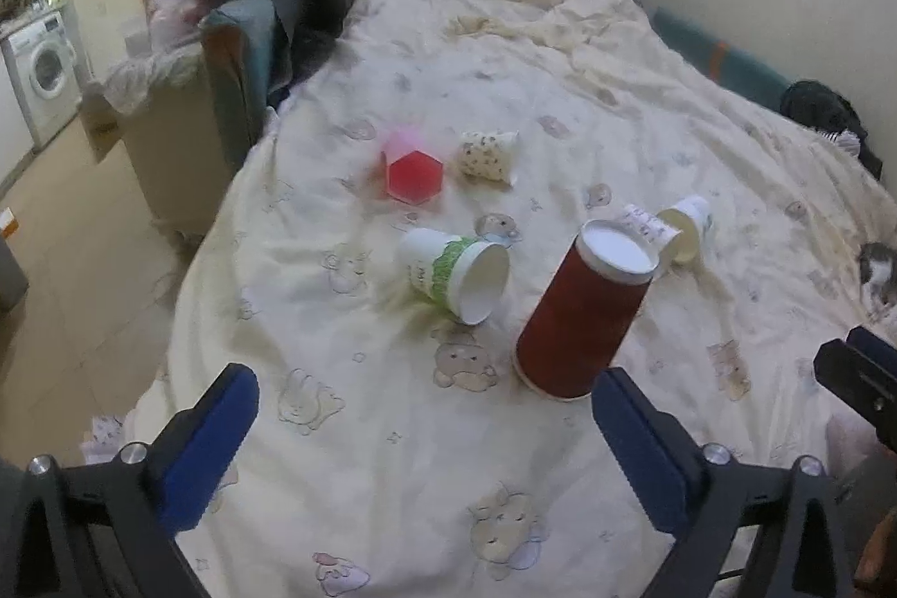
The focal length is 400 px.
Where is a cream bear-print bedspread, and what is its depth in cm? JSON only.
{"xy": [422, 487], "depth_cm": 21.5}
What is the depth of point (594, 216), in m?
0.46
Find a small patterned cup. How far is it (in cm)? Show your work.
Position in the image: (489, 155)
Opposite edges: (483, 181), (488, 134)
Apparent span = sqrt((488 - 483)**2 + (181 - 134)**2) = 47 px
Real span ~ 5.9 cm
Distance = focal length * real span / apparent span = 400 * 5.9 / 47 = 50.2 cm
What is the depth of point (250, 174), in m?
0.39
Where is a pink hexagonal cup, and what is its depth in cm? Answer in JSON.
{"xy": [412, 168], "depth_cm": 42.4}
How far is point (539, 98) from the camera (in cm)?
68.0
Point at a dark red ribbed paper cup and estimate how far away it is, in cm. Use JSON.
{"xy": [583, 316], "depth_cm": 24.8}
